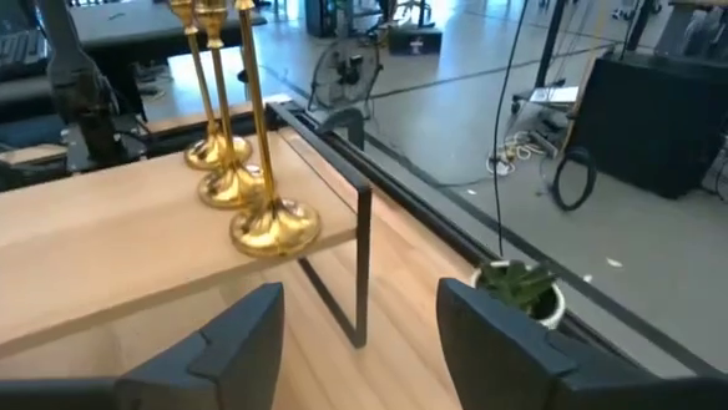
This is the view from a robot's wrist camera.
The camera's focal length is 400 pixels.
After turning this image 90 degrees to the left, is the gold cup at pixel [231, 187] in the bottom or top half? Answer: bottom
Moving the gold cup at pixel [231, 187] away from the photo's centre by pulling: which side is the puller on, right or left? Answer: left
